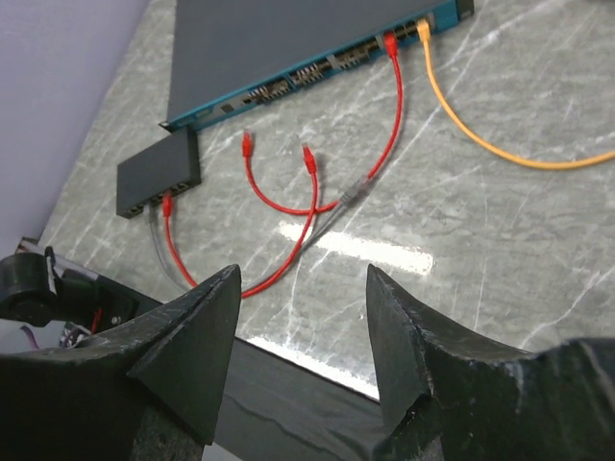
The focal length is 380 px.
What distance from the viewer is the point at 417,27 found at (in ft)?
1.497

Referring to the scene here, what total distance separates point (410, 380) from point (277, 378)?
386 millimetres

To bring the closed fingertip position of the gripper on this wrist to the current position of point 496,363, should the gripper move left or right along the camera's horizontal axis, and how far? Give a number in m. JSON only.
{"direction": "right", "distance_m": 0.026}

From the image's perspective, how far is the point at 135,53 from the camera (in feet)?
2.599

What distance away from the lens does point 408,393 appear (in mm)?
77

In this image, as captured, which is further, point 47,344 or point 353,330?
point 47,344

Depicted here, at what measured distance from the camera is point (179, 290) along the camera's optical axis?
538mm

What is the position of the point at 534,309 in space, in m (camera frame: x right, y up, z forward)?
(0.202, -0.075, 0.343)

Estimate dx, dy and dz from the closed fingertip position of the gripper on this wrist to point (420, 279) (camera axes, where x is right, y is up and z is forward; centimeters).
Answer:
(11.6, -3.5, 24.8)

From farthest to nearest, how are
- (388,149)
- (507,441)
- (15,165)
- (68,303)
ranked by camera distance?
1. (15,165)
2. (68,303)
3. (388,149)
4. (507,441)

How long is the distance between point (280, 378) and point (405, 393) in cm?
37.8

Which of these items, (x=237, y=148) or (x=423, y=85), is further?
(x=237, y=148)

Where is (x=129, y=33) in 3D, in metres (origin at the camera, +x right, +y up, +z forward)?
(-0.426, 0.449, 0.859)

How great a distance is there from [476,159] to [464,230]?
0.267 feet

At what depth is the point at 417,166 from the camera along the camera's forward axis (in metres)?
0.436

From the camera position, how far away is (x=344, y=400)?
39.2cm

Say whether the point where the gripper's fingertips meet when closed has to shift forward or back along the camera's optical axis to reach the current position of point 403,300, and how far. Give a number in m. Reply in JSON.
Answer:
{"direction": "back", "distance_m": 0.045}

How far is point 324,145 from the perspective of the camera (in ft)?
1.649

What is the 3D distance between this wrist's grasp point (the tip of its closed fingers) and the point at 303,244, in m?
0.318

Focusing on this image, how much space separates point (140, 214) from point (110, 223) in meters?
0.077

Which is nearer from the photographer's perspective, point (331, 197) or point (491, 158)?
point (491, 158)

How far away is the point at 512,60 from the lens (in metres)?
0.424

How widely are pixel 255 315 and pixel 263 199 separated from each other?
155mm

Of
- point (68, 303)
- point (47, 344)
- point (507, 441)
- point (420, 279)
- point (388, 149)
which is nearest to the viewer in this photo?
point (507, 441)

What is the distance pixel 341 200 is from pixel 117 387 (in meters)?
0.400

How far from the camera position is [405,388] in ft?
0.267

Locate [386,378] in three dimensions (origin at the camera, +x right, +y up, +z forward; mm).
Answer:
(20, -41, 103)
